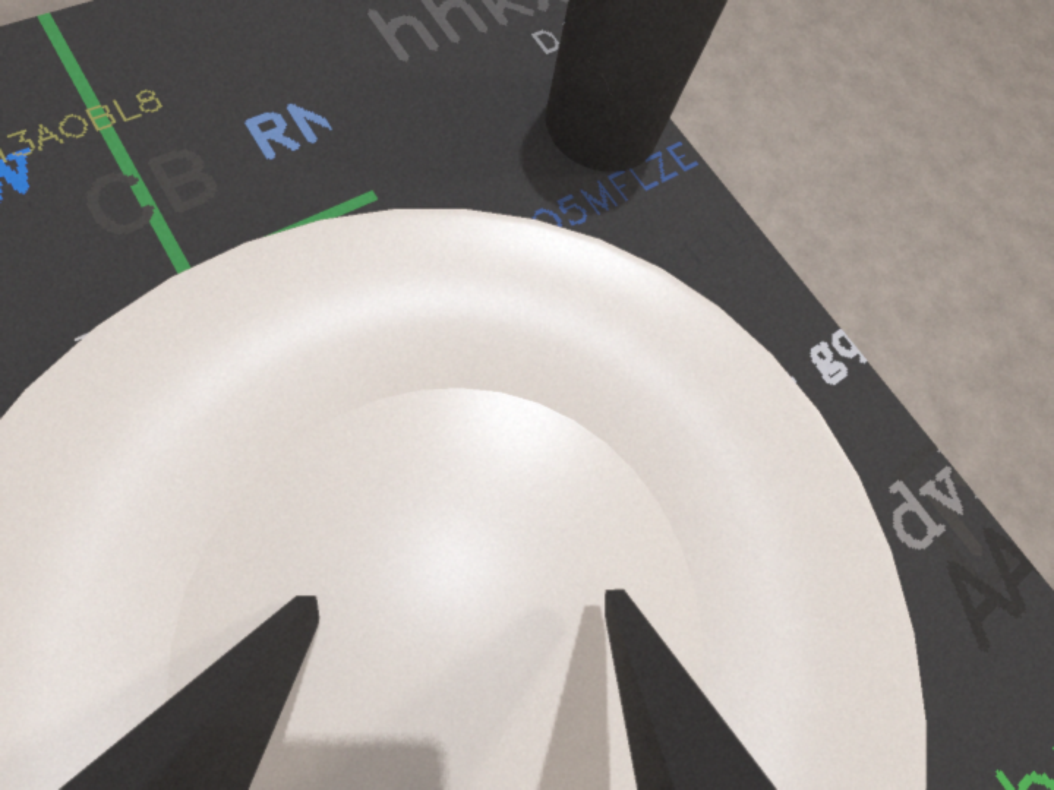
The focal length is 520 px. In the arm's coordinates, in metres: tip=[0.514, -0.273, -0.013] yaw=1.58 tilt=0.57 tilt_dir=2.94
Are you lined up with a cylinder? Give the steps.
Cylinder: at (622, 76)
Going straight down, the gripper lands at: (461, 601)
Offset right in the picture ≈ 0.043 m
Offset up in the picture ≈ 0.142 m
Picture right, in the arm's axes = (cos(yaw), sin(yaw)) = (cos(1.58), sin(1.58)) = (-0.009, 1.000)
Picture up, in the arm's axes = (-sin(yaw), cos(yaw)) = (-1.000, -0.009)
Move = offset right × picture right + offset up × picture up = 0.043 × (-0.009, 1.000) + 0.142 × (-1.000, -0.009) = (-0.142, 0.042) m
New position = tip + move = (0.514, -0.273) + (-0.142, 0.042) = (0.372, -0.231) m
Length of the move = √((-0.142)² + 0.042²) = 0.148 m
Lined up (within 0.02 m)? 0.148 ≥ 0.02, so no
